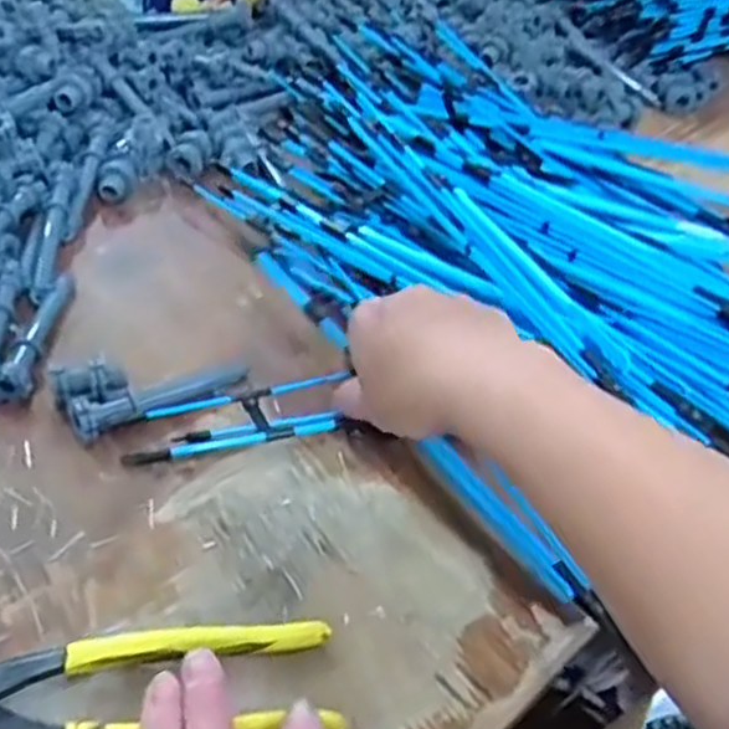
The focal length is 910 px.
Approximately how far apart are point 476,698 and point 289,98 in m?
0.459

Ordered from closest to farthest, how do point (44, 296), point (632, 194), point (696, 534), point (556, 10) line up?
point (696, 534) → point (44, 296) → point (632, 194) → point (556, 10)

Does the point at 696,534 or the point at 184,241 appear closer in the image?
the point at 696,534

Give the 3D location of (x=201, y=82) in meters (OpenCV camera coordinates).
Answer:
(-0.121, -0.210, 0.664)

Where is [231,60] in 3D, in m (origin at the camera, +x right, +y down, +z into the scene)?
(-0.099, -0.228, 0.668)

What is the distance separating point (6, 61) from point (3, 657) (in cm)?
40.3

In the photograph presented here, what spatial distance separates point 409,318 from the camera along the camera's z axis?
39.8 cm

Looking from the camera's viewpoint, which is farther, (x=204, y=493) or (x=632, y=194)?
(x=632, y=194)

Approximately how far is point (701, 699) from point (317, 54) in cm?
55.4

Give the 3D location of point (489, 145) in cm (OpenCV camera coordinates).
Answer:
(8.8, -15.3, 63.8)

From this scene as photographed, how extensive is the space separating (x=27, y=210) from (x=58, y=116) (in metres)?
0.095

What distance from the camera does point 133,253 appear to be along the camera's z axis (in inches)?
21.17

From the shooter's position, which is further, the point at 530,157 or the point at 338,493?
the point at 530,157

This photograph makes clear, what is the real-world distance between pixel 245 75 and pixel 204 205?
0.478 ft

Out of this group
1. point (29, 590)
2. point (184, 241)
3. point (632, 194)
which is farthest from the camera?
point (632, 194)

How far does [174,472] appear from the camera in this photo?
0.436m

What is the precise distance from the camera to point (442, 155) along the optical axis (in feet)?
1.840

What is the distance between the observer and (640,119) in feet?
2.476

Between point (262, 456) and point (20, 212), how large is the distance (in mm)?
206

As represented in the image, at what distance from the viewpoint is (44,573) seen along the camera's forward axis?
38.6 cm

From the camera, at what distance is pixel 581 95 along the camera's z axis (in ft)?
2.348

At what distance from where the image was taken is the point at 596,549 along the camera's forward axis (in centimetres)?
32.5

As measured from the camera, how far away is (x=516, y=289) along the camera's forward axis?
1.554ft
